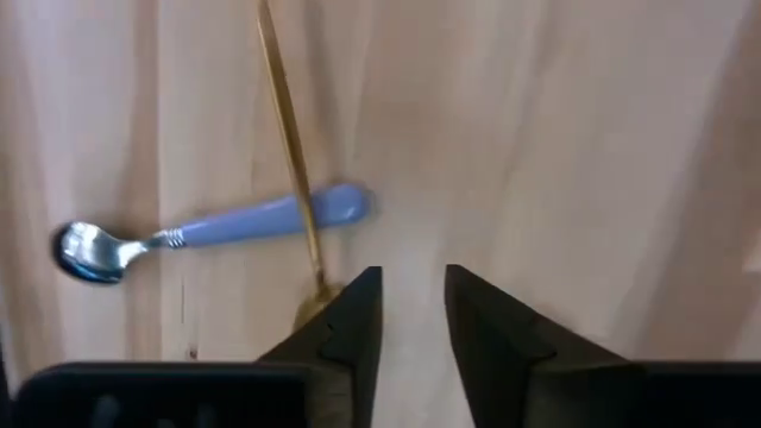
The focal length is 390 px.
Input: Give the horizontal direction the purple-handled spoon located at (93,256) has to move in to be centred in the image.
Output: right
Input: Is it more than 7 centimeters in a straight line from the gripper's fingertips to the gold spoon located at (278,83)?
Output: yes
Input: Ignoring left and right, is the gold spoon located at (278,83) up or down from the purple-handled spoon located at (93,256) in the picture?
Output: up
